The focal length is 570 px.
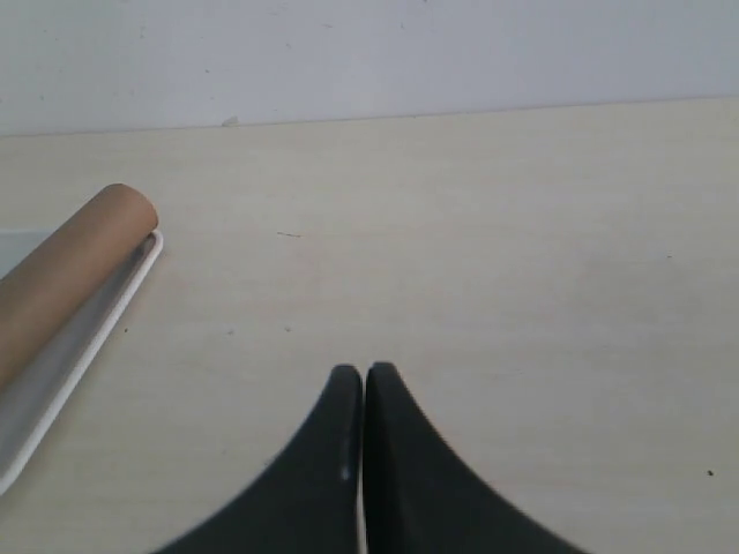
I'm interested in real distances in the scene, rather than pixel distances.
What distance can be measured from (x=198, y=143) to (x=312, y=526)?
63.5cm

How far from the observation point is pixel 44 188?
589 millimetres

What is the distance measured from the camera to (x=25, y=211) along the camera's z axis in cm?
55.0

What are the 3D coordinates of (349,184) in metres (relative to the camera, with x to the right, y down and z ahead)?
(-0.018, -0.066, 0.540)

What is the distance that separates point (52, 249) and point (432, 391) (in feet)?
0.92

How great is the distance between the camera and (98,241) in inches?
16.53

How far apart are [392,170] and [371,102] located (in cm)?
13.7

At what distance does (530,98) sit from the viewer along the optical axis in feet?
2.09

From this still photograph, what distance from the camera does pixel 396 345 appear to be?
0.36m

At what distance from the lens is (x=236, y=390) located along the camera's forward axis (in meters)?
0.34

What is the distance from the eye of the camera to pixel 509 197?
49.3 centimetres

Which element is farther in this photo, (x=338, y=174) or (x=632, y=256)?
(x=338, y=174)

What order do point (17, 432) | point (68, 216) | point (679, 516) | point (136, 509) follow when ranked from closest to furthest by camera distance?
point (679, 516), point (136, 509), point (17, 432), point (68, 216)

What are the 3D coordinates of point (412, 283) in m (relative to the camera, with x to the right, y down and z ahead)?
(0.032, 0.021, 0.409)

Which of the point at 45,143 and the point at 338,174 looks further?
the point at 45,143

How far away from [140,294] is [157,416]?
124mm

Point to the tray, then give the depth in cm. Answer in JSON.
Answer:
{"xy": [81, 358], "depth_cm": 37.1}

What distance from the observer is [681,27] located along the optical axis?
58.0 cm

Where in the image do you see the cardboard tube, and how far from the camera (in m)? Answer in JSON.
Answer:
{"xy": [69, 277], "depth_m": 0.392}
